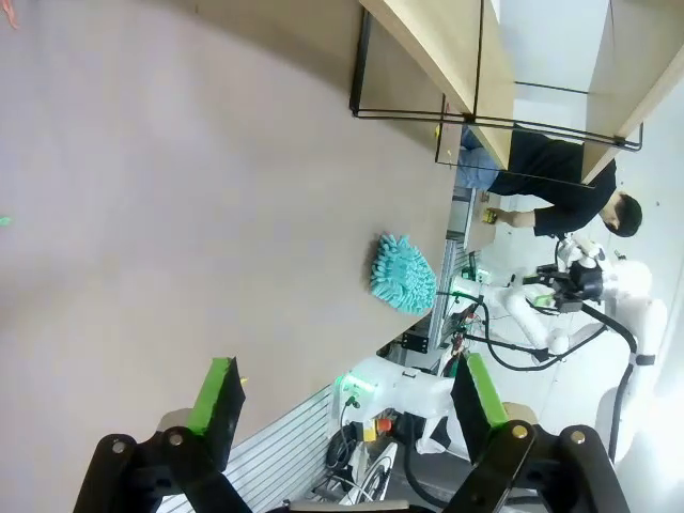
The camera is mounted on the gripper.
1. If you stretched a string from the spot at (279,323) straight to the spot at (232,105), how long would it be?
24.7 cm
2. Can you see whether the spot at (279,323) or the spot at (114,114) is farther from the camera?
the spot at (279,323)
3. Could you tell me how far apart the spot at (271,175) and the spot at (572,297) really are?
69.9 cm
